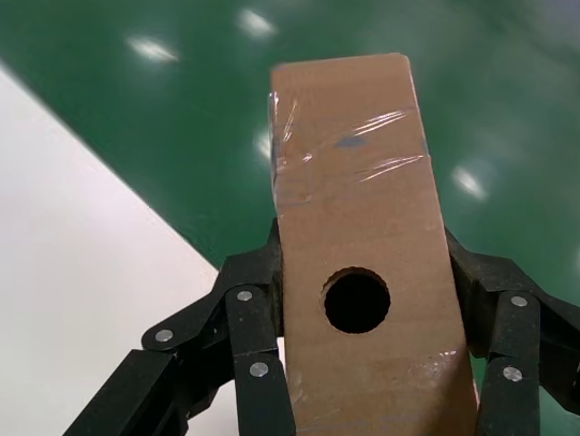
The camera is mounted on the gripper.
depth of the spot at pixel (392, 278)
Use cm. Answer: Close to 13.3 centimeters.
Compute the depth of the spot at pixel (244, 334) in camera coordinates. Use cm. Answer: I'd say 10.4 centimeters.
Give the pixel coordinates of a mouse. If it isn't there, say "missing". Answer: missing
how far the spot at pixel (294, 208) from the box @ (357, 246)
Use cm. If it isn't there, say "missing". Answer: Just about 2.3 centimeters.
